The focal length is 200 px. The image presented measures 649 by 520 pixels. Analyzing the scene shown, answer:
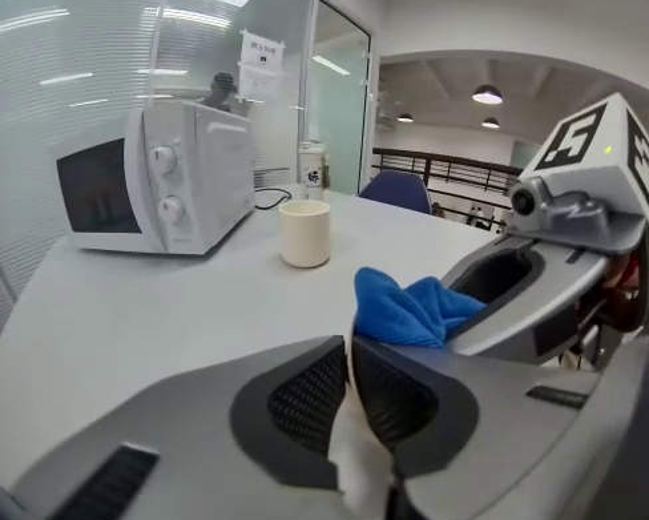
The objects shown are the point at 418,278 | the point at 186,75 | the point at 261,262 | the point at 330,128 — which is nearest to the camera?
the point at 418,278

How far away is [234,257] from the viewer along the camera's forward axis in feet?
1.150

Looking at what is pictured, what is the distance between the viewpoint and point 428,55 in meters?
1.402

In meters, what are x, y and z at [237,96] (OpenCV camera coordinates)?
(-0.596, -1.042, 1.008)

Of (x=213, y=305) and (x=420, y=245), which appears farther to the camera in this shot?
(x=420, y=245)

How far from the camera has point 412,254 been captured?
0.353m

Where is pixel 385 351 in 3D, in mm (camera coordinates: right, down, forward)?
(28, 44, 90)

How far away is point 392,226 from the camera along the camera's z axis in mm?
473

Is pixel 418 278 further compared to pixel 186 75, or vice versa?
pixel 186 75

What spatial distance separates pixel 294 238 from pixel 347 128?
227.3 cm

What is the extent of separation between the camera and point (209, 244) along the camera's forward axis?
0.329m

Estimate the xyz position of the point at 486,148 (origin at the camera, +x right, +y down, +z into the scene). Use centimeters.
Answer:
(304.0, -204.7, 272.1)

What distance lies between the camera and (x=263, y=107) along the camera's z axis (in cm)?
119.7

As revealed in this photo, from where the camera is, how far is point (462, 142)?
9.687 ft

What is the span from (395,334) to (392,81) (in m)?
4.573

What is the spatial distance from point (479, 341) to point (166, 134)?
0.390 meters

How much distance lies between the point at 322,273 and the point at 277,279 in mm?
69

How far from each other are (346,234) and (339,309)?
0.225 metres

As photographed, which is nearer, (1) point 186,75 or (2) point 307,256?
(2) point 307,256

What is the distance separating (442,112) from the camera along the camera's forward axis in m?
2.866

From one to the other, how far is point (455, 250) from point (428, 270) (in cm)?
11.5

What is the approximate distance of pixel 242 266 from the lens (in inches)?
12.79

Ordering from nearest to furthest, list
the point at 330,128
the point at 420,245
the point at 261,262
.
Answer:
the point at 261,262 < the point at 420,245 < the point at 330,128
